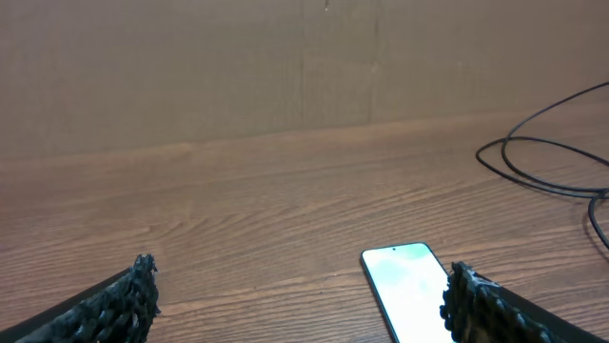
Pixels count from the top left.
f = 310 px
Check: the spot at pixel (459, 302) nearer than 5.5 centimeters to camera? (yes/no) no
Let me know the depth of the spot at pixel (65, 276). about 31.5 centimeters
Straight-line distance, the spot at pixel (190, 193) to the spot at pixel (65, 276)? about 17.1 centimeters
